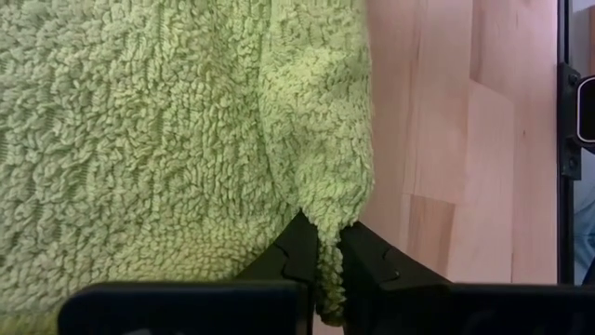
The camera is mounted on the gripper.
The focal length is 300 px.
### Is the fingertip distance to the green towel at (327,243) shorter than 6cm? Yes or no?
Yes

